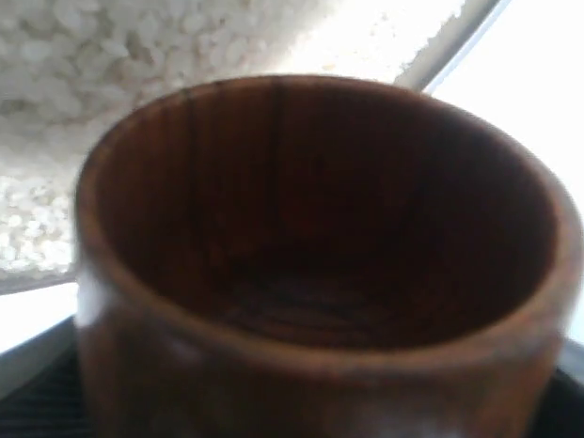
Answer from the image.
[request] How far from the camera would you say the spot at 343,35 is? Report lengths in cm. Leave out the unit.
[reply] 12.8
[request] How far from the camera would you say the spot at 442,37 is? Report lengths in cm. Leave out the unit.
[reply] 14.9
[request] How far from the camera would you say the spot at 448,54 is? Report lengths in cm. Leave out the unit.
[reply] 15.6
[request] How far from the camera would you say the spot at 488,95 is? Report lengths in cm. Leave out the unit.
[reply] 27.7
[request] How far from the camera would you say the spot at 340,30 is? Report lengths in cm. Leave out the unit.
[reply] 12.6
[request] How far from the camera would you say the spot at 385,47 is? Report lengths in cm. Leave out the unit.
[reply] 14.0
